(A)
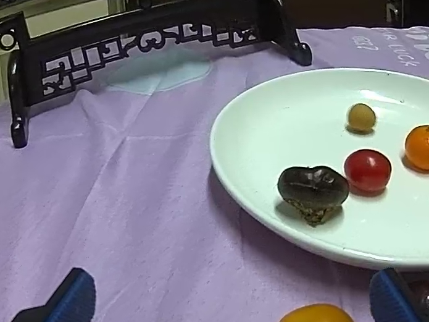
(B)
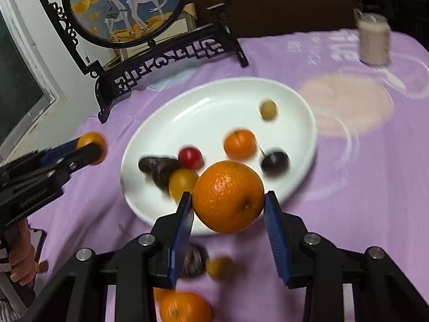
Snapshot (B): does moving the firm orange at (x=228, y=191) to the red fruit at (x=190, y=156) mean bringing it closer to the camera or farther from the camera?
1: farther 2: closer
1
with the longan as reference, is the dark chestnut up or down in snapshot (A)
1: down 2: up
1
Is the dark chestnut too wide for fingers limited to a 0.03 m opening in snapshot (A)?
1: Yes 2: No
1
